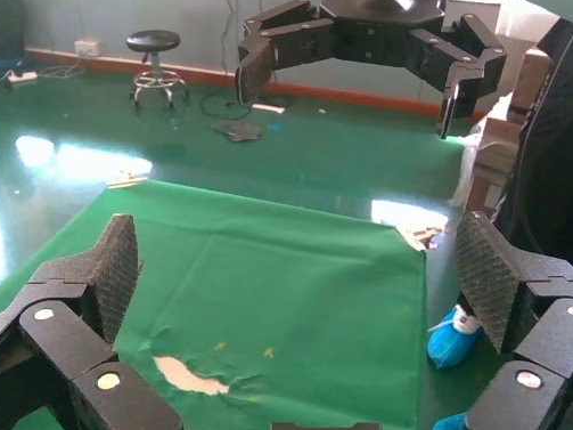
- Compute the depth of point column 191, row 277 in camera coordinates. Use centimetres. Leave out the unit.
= 74.2
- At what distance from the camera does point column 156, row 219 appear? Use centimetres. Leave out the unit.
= 84.9
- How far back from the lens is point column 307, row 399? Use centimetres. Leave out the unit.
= 59.5
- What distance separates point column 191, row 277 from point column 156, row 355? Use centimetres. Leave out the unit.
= 14.5
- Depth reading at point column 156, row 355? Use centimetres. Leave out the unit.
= 62.5
